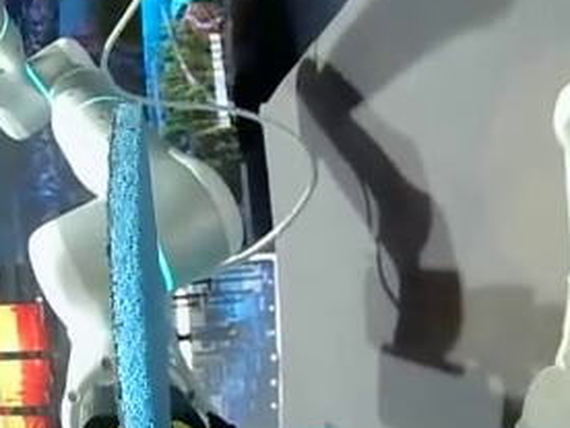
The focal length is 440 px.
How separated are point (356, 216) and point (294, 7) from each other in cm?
237.5

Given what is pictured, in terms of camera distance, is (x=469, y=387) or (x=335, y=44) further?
(x=335, y=44)

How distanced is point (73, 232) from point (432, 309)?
0.35 meters

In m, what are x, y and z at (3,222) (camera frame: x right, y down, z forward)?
(-1.375, 0.014, 1.840)

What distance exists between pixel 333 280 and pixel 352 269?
0.07 meters

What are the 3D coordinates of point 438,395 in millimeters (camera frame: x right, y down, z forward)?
(168, 177, 406)

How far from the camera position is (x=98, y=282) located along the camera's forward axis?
12.18 inches

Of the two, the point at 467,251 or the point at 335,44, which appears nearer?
the point at 467,251

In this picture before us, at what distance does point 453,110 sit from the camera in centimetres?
38.4

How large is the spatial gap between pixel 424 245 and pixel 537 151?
17.7cm

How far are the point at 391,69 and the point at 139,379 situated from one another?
0.47m

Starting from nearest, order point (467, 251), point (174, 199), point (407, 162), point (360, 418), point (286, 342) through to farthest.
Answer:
point (174, 199), point (467, 251), point (407, 162), point (360, 418), point (286, 342)

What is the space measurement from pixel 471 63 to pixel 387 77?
0.475 ft

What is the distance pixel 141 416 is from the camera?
78 millimetres

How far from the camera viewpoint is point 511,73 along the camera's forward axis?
30.6 centimetres

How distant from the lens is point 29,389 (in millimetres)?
4943

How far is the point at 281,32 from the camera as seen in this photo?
2.83 m

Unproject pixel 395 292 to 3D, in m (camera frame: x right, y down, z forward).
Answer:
(0.132, 0.087, 0.499)

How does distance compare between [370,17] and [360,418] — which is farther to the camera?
[360,418]

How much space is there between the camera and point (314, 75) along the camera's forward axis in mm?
672

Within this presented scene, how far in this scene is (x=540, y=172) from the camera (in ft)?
0.96

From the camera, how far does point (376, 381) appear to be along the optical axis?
1.734 feet

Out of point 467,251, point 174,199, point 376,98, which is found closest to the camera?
point 174,199
